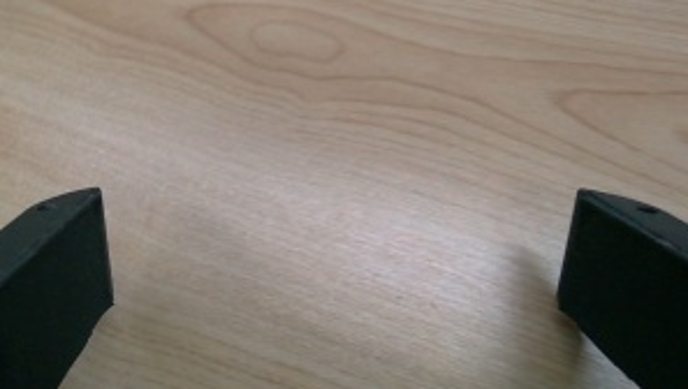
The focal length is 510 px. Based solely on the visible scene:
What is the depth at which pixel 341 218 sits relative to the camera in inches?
4.33

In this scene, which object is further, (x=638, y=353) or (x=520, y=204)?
(x=520, y=204)

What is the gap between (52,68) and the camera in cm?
12.5

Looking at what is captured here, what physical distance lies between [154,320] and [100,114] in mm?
55

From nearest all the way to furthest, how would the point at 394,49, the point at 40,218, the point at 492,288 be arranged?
the point at 40,218 < the point at 492,288 < the point at 394,49

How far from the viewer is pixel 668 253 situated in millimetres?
69

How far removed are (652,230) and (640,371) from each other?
0.02 m

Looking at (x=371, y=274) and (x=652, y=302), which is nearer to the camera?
(x=652, y=302)

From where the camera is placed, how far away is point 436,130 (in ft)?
0.39

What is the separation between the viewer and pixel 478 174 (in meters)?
0.12

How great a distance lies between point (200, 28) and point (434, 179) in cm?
7.4

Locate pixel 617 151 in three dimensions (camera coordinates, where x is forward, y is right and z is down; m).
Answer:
(0.119, 0.061, -0.010)

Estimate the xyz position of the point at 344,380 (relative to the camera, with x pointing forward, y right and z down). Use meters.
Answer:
(0.096, 0.000, 0.035)

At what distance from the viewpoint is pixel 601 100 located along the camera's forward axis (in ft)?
0.41

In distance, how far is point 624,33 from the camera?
0.13m

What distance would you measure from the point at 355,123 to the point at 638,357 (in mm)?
71

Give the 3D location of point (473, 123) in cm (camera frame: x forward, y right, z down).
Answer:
(12.1, 3.0, -1.7)

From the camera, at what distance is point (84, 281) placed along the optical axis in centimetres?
7.5

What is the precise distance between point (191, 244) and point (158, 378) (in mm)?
28

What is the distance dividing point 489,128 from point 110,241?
0.09m

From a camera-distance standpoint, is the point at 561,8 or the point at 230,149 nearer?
the point at 230,149

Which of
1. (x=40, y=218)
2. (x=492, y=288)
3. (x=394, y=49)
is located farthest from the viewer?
(x=394, y=49)

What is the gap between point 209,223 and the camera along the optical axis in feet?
0.35
